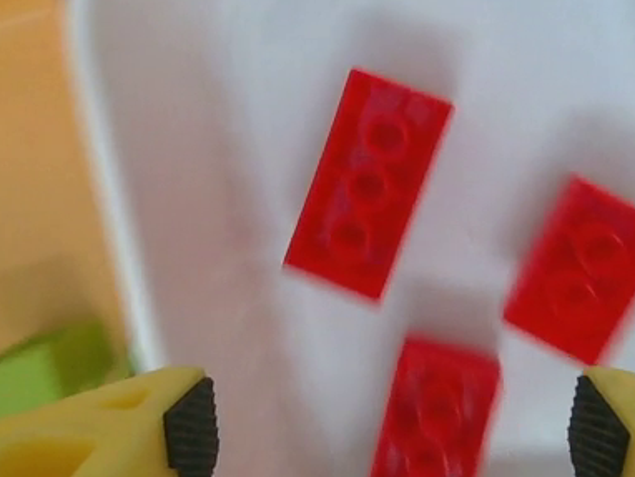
Query: Tap the red lego at x=386, y=133 on its left side, camera view. Does the red lego at x=386, y=133 end up farther or closer, relative to the lime green brick at x=68, y=361?
Result: farther
Query: If I exchange the positions of the lime green brick at x=68, y=361 and the red lego at x=386, y=133, which way does the red lego at x=386, y=133 travel in this photo, right or left?
Result: left
